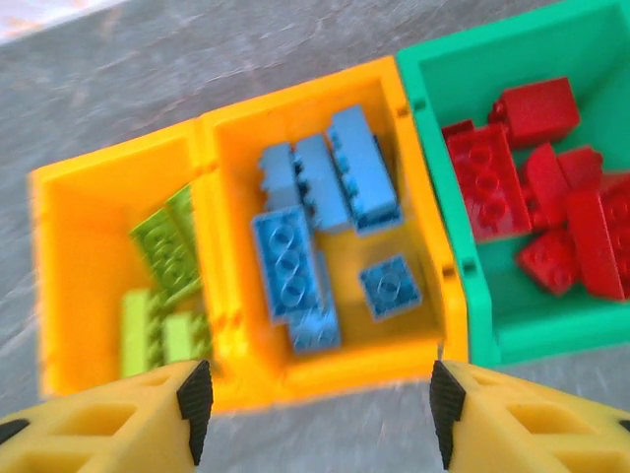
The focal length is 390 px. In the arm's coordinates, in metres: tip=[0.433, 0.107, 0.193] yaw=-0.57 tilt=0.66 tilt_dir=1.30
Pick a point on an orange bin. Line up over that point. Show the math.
Orange bin: at (345, 360)
Going straight down, the gripper lands at: (377, 329)
Gap right in the picture ≈ -0.016 m
Gap up in the picture ≈ -0.015 m
Picture right, in the arm's axes = (cos(yaw), sin(yaw)) = (cos(-0.57), sin(-0.57)) = (0.842, -0.540)
Picture up, in the arm's axes = (-sin(yaw), cos(yaw)) = (0.540, 0.842)
Move = gap right · picture right + gap up · picture up = -0.016 · (0.842, -0.540) + (-0.015) · (0.540, 0.842) = (-0.022, -0.004) m
Goal = tip + move = (0.433, 0.107) + (-0.022, -0.004) = (0.411, 0.103) m
Length of the move = √((-0.022)² + (-0.004)²) = 0.022 m
Lined up before the move (within 0.02 m)? 0.022 ≥ 0.02, so no
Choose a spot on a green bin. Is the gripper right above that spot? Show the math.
Green bin: at (512, 340)
Going straight down, the gripper lands at: (377, 329)
Gap right in the picture ≈ 0.076 m
Gap up in the picture ≈ -0.001 m
Picture right, in the arm's axes = (cos(yaw), sin(yaw)) = (cos(-0.57), sin(-0.57)) = (0.842, -0.540)
Picture up, in the arm's axes = (-sin(yaw), cos(yaw)) = (0.540, 0.842)
Move = gap right · picture right + gap up · picture up = 0.076 · (0.842, -0.540) + (-0.001) · (0.540, 0.842) = (0.063, -0.042) m
Goal = tip + move = (0.433, 0.107) + (0.063, -0.042) = (0.496, 0.065) m
Length of the move = √(0.063² + (-0.042)²) = 0.076 m
Lined up (within 0.02 m)? 0.076 ≥ 0.02, so no
